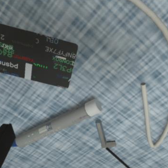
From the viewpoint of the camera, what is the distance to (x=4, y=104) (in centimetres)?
21.8

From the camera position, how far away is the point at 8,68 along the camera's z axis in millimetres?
188

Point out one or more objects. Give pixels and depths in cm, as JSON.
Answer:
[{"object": "marker", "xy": [58, 123], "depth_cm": 20.7}, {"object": "hex key", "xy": [102, 136], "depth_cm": 22.4}, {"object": "card", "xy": [30, 55], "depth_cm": 17.8}]

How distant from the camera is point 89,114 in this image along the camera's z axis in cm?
19.3

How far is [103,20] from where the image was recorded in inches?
6.02

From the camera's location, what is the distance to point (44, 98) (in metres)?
0.207

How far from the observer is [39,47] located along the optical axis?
0.564 feet

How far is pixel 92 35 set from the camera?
0.161 meters

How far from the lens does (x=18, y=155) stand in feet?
0.894
